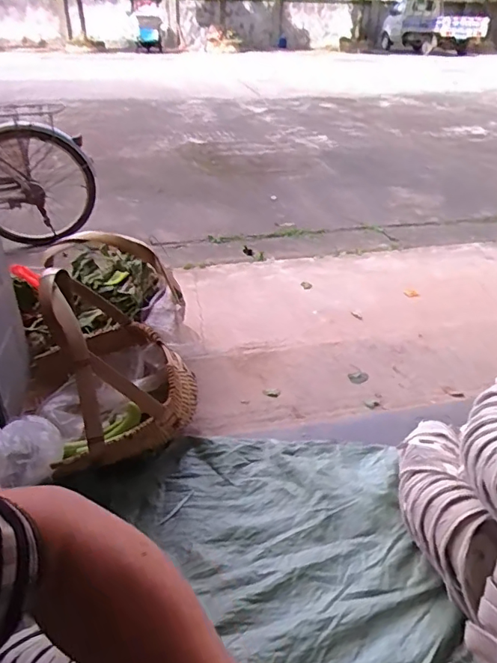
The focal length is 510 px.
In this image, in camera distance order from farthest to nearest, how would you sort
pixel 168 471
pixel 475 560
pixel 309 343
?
pixel 309 343
pixel 168 471
pixel 475 560

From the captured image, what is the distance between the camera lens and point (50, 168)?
2555 millimetres

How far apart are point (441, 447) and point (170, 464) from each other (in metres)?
0.582

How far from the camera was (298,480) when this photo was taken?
1.129 metres

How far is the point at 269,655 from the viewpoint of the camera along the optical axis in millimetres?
814

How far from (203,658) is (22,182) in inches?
85.43

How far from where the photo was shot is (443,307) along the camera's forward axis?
1.930m

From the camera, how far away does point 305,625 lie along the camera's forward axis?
857 mm

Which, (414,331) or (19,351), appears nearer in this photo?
(19,351)

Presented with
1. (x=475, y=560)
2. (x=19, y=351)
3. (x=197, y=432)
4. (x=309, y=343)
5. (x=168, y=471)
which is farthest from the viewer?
(x=309, y=343)

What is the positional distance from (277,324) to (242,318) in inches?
5.16

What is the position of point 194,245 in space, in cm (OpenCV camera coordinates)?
(-27.7, -43.8, 258.6)

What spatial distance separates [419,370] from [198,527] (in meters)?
0.839

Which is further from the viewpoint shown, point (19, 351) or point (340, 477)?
point (19, 351)

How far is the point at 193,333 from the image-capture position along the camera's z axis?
1414mm

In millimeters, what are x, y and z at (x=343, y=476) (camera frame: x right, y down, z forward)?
(215, 327, 1142)

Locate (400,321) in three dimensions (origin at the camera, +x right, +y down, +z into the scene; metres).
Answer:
(0.547, -0.036, 1.818)

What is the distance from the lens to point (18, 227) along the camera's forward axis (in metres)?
2.163

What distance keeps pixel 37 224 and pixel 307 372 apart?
1.428m

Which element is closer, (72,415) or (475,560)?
(475,560)

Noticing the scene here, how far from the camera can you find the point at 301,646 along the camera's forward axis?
82.8 cm

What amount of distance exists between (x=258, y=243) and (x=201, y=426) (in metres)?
1.615

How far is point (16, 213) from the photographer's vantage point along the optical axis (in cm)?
213.4
